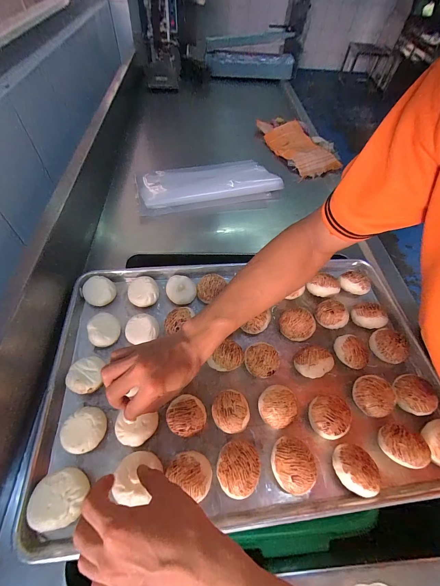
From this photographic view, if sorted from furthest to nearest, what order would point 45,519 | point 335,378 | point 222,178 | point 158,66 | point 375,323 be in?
point 158,66 > point 222,178 > point 375,323 > point 335,378 > point 45,519

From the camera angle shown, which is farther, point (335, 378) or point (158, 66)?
point (158, 66)

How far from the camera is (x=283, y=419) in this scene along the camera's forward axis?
0.363 m

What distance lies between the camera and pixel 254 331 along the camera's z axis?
447mm

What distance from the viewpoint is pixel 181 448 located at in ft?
1.171

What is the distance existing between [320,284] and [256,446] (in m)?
0.312

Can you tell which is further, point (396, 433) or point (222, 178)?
point (222, 178)

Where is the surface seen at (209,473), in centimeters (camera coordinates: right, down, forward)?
(-1.2, 22.2, 31.7)

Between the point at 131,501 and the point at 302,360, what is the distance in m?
0.291

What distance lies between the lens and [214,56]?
135.9 centimetres

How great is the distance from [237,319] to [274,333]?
0.155 m

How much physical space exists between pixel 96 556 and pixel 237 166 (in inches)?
33.16

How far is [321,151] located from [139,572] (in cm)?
104.2

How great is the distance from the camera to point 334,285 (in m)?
0.505

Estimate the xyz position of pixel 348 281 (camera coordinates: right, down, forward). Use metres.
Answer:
(0.260, -0.023, 0.523)

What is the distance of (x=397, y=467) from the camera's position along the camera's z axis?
0.360 meters

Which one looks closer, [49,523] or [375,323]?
[49,523]

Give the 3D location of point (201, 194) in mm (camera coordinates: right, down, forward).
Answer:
(-50, -263, 688)

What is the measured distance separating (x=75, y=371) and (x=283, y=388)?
0.304m

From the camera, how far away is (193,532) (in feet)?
0.693

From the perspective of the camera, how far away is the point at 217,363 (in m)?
0.397

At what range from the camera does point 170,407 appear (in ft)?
1.178

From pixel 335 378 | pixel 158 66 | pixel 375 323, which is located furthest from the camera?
pixel 158 66
